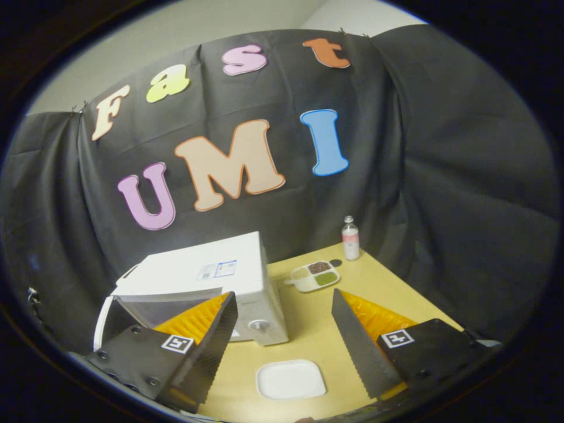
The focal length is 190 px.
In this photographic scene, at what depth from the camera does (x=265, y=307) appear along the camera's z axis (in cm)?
30.4

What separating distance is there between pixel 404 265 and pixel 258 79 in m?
1.338

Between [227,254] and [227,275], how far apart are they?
107mm

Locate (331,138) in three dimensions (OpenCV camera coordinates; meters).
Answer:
(0.213, -0.354, 0.732)

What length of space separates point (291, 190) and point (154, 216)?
2.040ft

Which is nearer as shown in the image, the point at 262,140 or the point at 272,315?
the point at 272,315

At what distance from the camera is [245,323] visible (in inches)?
11.99

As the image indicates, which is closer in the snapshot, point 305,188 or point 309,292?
point 309,292

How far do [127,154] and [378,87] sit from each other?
4.118ft

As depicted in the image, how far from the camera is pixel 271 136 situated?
2.272 feet

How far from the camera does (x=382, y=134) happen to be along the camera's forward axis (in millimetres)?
755

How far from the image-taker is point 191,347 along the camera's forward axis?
0.191ft

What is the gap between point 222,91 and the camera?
60.9cm

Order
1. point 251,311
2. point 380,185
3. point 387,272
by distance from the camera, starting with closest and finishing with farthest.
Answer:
point 251,311, point 387,272, point 380,185

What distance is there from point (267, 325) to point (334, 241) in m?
0.618

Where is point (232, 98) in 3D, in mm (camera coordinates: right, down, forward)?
(-200, -528, 626)

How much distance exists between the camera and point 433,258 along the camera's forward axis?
71.1cm

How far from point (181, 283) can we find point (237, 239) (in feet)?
0.755

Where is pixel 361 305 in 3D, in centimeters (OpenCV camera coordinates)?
(5.5, 7.3, 10.6)

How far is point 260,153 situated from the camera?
0.702 m

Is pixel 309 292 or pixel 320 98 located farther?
pixel 320 98

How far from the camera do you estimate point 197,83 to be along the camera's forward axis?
1.913 ft

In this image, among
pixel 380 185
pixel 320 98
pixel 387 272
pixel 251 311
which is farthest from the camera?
pixel 380 185
